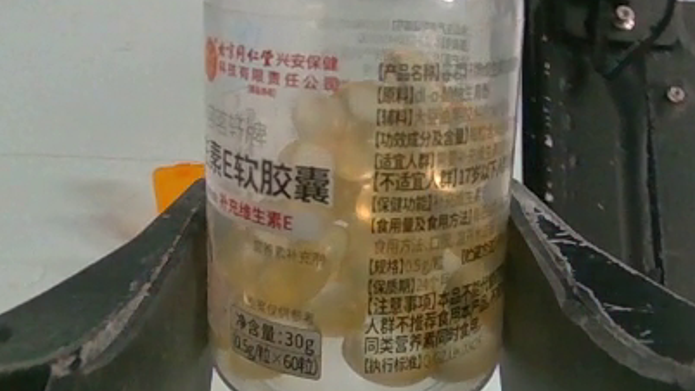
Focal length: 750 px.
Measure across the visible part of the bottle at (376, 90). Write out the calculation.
Physical span ~ 4.6 cm
Edge pixels: (206, 90), (516, 90)
Span in pixels = 516 - 206 = 310 px
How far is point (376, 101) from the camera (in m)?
0.10
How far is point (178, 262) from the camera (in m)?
0.10
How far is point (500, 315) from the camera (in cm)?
11.9
